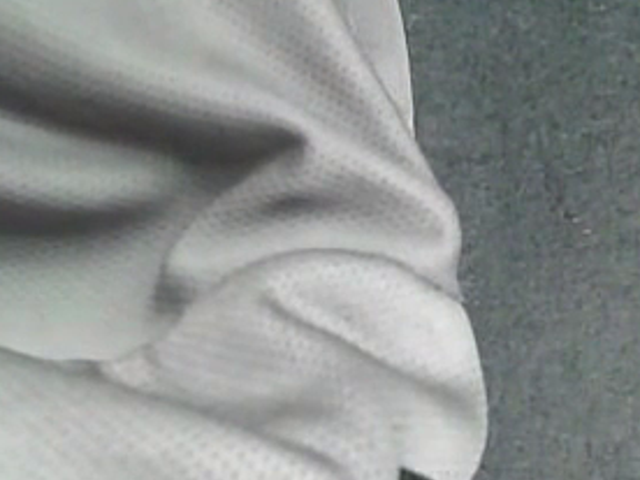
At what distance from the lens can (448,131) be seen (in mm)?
207

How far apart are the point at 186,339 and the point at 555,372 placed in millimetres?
103

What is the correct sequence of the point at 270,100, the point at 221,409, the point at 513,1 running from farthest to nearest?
the point at 513,1, the point at 270,100, the point at 221,409

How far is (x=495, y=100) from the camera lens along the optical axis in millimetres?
207

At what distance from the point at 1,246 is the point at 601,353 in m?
0.117

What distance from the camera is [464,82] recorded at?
0.206 metres

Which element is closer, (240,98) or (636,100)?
(240,98)

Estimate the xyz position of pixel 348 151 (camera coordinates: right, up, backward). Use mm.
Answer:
(4, 13, -156)

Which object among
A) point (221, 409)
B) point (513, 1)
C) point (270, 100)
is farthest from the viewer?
point (513, 1)

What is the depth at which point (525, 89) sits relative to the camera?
0.678 feet

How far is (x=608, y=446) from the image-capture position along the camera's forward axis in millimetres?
214

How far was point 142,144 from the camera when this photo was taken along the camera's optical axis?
17.1 cm

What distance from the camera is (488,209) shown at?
209 mm

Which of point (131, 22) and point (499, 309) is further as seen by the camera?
point (499, 309)

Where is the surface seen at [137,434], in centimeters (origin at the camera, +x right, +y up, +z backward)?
(-2.0, -2.1, -11.6)

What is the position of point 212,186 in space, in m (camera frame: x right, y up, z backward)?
(-0.017, 0.008, -0.170)

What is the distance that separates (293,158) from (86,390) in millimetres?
52

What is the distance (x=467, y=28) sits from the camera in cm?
20.5

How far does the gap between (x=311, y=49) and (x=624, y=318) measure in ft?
0.307

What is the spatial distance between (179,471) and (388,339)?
0.037 meters

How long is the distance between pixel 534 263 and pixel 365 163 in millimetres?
67

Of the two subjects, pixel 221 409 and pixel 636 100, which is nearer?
pixel 221 409

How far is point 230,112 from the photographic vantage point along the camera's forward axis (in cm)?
16.1
